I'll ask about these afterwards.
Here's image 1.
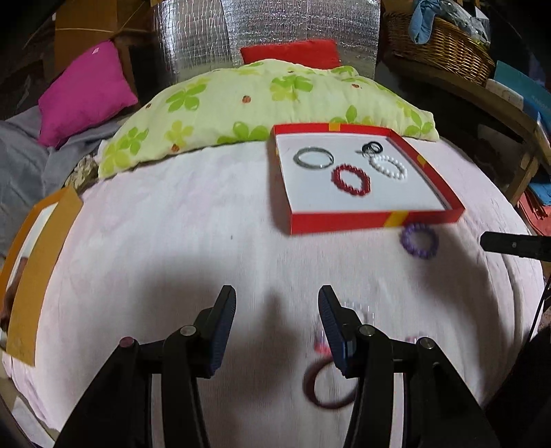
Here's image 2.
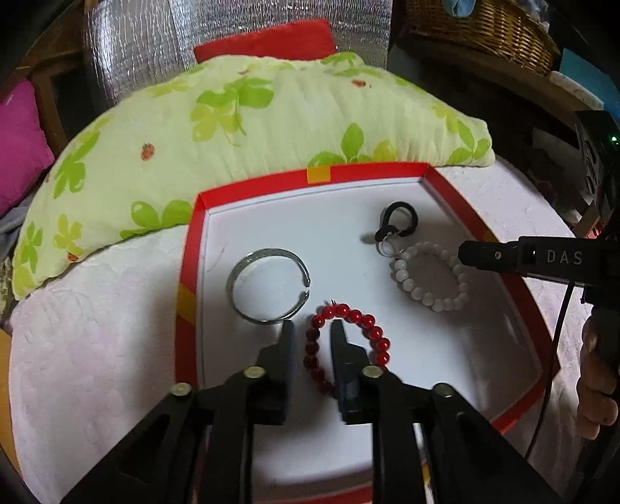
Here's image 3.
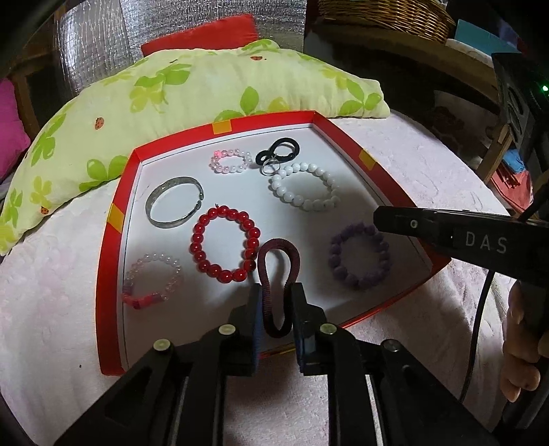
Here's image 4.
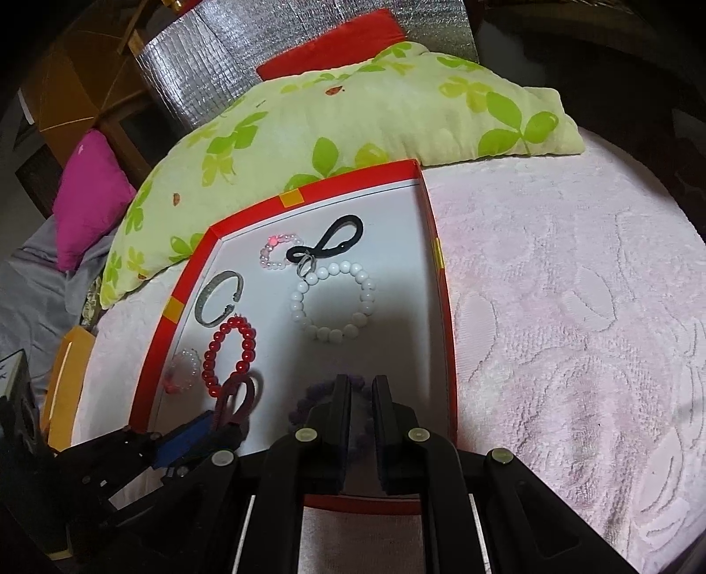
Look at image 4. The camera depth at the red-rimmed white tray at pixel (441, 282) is 149 mm.
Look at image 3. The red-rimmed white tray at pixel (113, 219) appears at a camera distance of 155 mm.
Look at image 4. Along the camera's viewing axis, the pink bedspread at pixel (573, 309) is 139 mm out.
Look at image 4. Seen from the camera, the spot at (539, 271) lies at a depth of 161 mm.
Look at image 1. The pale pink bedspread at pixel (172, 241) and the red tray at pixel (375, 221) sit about 238 mm from each other.
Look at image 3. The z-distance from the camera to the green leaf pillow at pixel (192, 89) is 225 mm.
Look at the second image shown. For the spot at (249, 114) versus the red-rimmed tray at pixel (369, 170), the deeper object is the red-rimmed tray at pixel (369, 170).
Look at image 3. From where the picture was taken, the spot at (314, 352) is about 71 mm away.
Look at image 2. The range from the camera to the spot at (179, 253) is 210 mm.
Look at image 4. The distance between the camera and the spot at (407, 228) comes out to 212 mm.
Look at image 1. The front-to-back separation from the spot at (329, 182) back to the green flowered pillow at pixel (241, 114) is 75 mm.
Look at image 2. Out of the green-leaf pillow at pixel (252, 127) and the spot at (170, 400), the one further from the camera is the green-leaf pillow at pixel (252, 127).
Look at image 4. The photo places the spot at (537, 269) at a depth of 163 mm.
